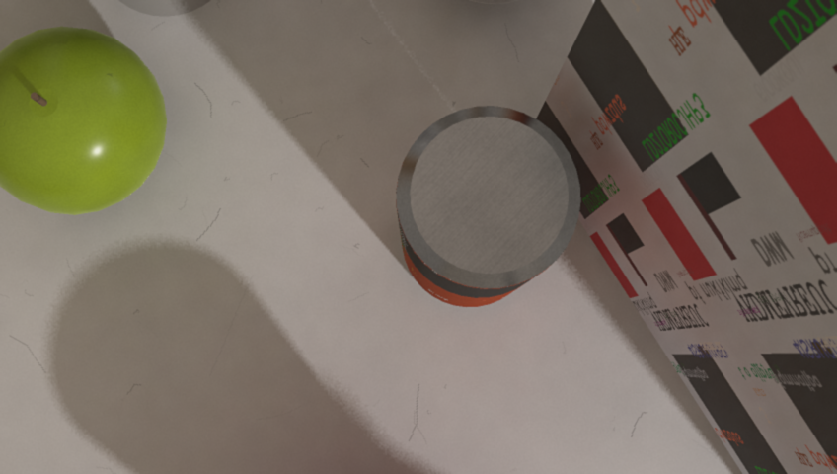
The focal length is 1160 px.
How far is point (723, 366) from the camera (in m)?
0.379
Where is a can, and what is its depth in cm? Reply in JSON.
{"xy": [485, 204], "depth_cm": 32.8}
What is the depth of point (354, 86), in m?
0.468
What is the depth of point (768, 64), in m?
0.213
